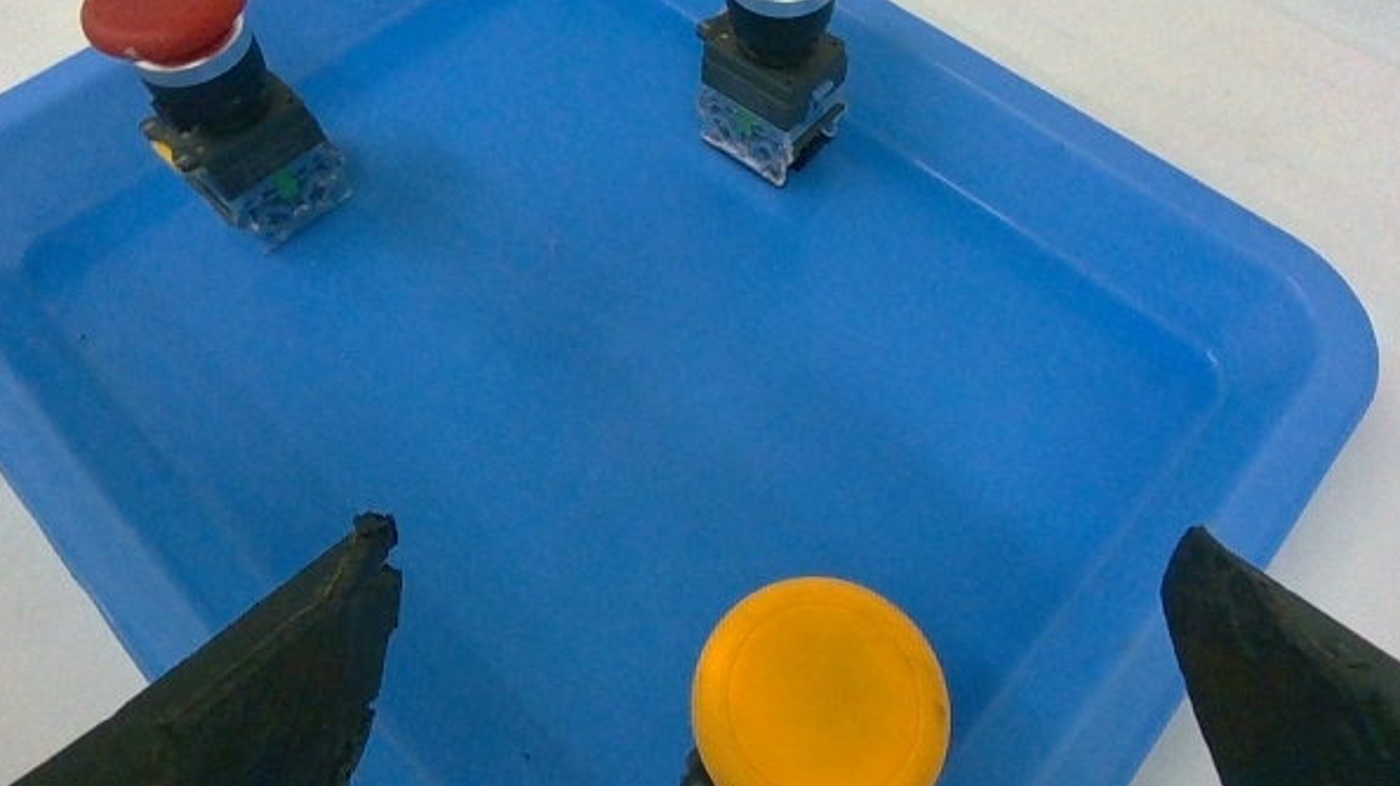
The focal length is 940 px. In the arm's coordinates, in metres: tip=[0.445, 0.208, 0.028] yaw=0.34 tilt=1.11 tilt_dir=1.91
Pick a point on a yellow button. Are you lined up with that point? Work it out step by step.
Yellow button: pixel (820, 714)
Spot straight below the gripper: (752, 672)
Gap right in the image ≈ 0.009 m
Gap up in the image ≈ -0.006 m
Image right, in the arm's axes = (cos(yaw), sin(yaw)) = (cos(0.34), sin(0.34)) = (0.943, 0.333)
Image up, in the arm's axes = (-sin(yaw), cos(yaw)) = (-0.333, 0.943)
Move = gap right * image right + gap up * image up = 0.009 * (0.943, 0.333) + (-0.006) * (-0.333, 0.943) = (0.010, -0.003) m
Target = tip + move = (0.445, 0.208) + (0.010, -0.003) = (0.455, 0.205) m
Distance to move = sqrt(0.010^2 + (-0.003)^2) = 0.010 m
Lined up (within 0.02 m)? 0.010 < 0.02, so yes
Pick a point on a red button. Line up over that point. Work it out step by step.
Red button: pixel (165, 8)
Spot straight below the gripper: (752, 672)
Gap right in the image ≈ -0.136 m
Gap up in the image ≈ 0.147 m
Image right, in the arm's axes = (cos(yaw), sin(yaw)) = (cos(0.34), sin(0.34)) = (0.943, 0.333)
Image up, in the arm's axes = (-sin(yaw), cos(yaw)) = (-0.333, 0.943)
Move = gap right * image right + gap up * image up = -0.136 * (0.943, 0.333) + 0.147 * (-0.333, 0.943) = (-0.177, 0.093) m
Target = tip + move = (0.445, 0.208) + (-0.177, 0.093) = (0.268, 0.301) m
Distance to move = sqrt((-0.177)^2 + 0.093^2) = 0.200 m
Lined up before the move (within 0.02 m)? 0.200 >= 0.02, so no
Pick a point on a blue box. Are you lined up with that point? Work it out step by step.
Blue box: pixel (1245, 269)
Spot straight below the gripper: (752, 672)
Gap right in the image ≈ 0.129 m
Gap up in the image ≈ 0.112 m
Image right, in the arm's axes = (cos(yaw), sin(yaw)) = (cos(0.34), sin(0.34)) = (0.943, 0.333)
Image up, in the arm's axes = (-sin(yaw), cos(yaw)) = (-0.333, 0.943)
Move = gap right * image right + gap up * image up = 0.129 * (0.943, 0.333) + 0.112 * (-0.333, 0.943) = (0.084, 0.149) m
Target = tip + move = (0.445, 0.208) + (0.084, 0.149) = (0.529, 0.357) m
Distance to move = sqrt(0.084^2 + 0.149^2) = 0.171 m
Lined up (within 0.02 m)? 0.171 >= 0.02, so no
